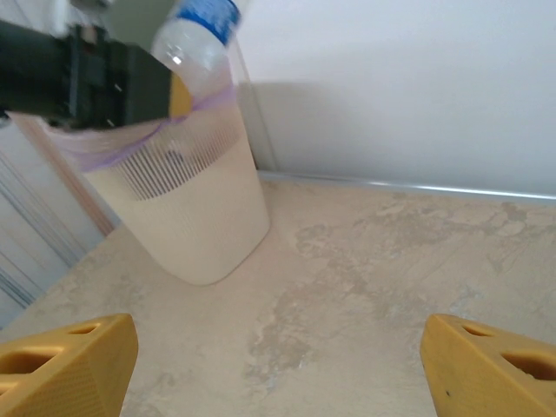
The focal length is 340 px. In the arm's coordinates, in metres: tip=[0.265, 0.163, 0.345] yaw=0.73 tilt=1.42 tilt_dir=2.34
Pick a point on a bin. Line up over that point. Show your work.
Bin: pixel (195, 227)
Spot straight below the gripper: below the picture
Gap right in the picture ≈ -0.183 m
Gap up in the picture ≈ 0.335 m
Picture right, in the arm's axes = (cos(yaw), sin(yaw)) = (cos(0.73), sin(0.73)) = (0.745, 0.667)
Picture up, in the arm's axes = (-sin(yaw), cos(yaw)) = (-0.667, 0.745)
Move = gap right × picture right + gap up × picture up = -0.183 × (0.745, 0.667) + 0.335 × (-0.667, 0.745) = (-0.360, 0.128) m
Target = tip + move = (0.265, 0.163) + (-0.360, 0.128) = (-0.095, 0.291) m
Distance to move = √((-0.360)² + 0.128²) = 0.382 m
Lined up already (within 0.02 m)? 0.382 ≥ 0.02, so no
